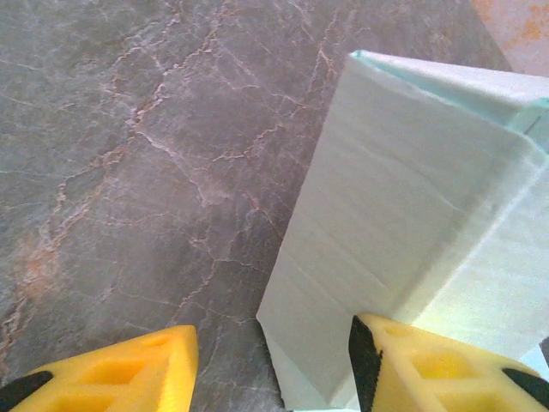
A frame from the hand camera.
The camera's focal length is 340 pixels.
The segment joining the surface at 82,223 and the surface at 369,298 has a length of 94 millimeters.
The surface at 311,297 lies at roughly 104 millimeters from the camera.
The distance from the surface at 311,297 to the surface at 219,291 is 44 millimeters.
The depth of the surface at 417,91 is 69 millimeters.
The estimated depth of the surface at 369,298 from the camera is 88 millimeters.
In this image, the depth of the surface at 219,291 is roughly 133 millimeters.
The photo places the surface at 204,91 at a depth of 158 millimeters.
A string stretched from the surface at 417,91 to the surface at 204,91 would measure 112 millimeters.
